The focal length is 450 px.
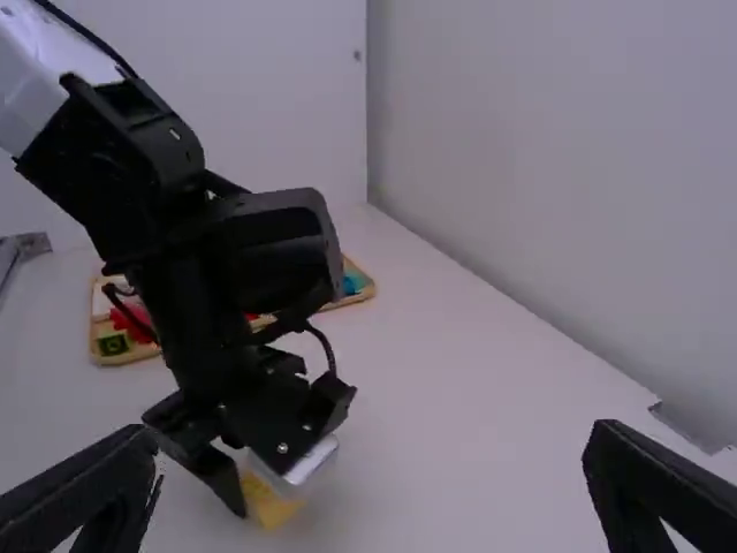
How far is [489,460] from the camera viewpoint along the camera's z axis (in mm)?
403

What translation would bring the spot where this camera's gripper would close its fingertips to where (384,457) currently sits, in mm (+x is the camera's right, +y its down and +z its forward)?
(12, 123, 310)

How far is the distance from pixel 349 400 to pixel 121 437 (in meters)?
0.214

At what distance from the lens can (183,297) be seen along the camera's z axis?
0.262 m

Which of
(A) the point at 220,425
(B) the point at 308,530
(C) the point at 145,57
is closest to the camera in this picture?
(A) the point at 220,425

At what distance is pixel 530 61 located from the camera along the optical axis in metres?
0.573

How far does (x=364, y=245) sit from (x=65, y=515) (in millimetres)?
760

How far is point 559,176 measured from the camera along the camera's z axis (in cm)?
57.1

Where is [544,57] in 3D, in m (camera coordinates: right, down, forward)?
(0.215, -0.278, 0.553)

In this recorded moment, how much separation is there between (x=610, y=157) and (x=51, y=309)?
0.747 meters

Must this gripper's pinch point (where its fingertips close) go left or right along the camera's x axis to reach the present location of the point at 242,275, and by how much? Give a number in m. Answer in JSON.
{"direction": "left", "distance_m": 0.072}

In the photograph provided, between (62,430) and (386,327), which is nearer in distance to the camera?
(62,430)

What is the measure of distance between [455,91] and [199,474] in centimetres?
65.3

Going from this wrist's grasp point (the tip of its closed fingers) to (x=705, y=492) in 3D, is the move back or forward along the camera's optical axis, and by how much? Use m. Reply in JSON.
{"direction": "back", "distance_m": 0.032}

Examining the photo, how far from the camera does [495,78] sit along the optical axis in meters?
0.634

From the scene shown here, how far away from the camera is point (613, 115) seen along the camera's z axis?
1.604ft

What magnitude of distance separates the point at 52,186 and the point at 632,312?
0.552 metres

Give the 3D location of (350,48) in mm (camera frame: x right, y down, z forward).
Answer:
(-38, -458, 883)

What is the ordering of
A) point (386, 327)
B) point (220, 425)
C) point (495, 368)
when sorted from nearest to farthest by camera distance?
point (220, 425)
point (495, 368)
point (386, 327)

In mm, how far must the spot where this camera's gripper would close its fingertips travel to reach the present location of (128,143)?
196

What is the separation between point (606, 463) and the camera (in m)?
0.087

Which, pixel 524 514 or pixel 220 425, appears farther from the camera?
pixel 524 514

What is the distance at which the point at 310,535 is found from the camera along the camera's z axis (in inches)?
13.42

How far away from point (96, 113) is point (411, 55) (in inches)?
27.71

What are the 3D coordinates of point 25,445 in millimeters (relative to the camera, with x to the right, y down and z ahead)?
(-319, 152, 415)

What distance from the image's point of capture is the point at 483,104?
2.185 ft

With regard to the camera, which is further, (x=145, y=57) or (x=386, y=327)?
(x=145, y=57)
